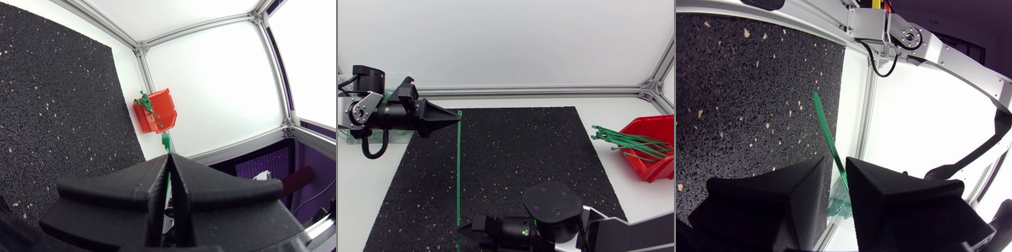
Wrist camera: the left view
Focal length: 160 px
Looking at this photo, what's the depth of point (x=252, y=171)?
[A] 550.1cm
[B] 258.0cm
[B] 258.0cm
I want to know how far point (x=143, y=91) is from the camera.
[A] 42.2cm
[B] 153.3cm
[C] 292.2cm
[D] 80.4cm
[D] 80.4cm
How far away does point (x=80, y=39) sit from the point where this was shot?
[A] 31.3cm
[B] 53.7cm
[A] 31.3cm
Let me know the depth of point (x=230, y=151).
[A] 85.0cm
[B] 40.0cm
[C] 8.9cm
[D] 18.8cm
[A] 85.0cm
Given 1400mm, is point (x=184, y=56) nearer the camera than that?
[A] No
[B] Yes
[B] Yes
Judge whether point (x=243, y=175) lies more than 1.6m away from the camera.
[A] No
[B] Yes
[B] Yes
